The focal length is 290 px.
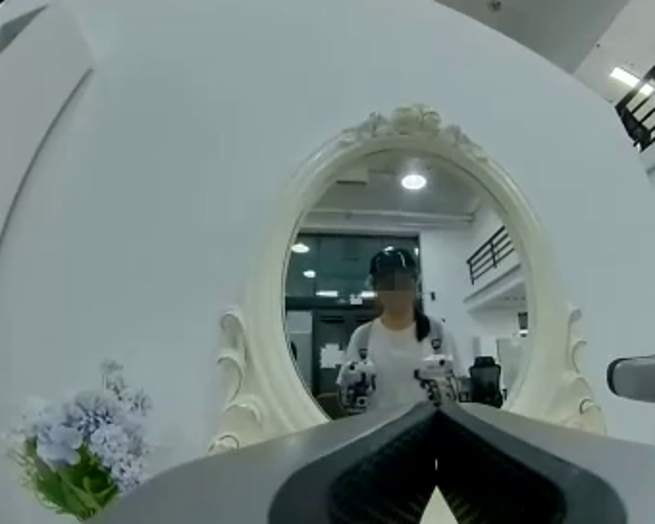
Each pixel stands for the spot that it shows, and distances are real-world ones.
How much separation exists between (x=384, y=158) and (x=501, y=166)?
0.251m

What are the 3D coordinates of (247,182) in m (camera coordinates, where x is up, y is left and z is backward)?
(0.145, 0.151, -0.549)

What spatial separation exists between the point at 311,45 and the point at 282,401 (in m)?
0.824

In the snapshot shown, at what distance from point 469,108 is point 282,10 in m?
0.674

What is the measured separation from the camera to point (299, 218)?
0.522m

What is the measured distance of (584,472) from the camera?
38 mm

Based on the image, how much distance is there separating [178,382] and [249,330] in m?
0.145

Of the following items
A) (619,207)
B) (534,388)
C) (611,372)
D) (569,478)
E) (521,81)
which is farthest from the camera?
(521,81)

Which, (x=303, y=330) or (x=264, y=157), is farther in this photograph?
(x=264, y=157)

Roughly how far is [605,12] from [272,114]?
4.676m

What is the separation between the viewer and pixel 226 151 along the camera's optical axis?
58.0cm

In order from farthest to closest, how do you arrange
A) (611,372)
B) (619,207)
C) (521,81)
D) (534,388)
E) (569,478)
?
(521,81)
(619,207)
(534,388)
(611,372)
(569,478)

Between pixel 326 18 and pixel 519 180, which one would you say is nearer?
pixel 519 180

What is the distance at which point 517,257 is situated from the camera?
19.06 inches

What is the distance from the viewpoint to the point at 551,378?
0.363 m

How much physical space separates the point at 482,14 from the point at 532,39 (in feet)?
2.718

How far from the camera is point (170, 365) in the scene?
0.446m

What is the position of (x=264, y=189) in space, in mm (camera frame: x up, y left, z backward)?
(128, 115, -537)

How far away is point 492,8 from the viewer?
2629 millimetres

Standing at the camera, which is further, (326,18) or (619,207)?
(326,18)

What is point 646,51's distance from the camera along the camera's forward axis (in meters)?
1.918

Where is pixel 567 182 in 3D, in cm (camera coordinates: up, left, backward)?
(20.8, -57.9, -53.8)

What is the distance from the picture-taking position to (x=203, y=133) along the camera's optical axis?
602mm
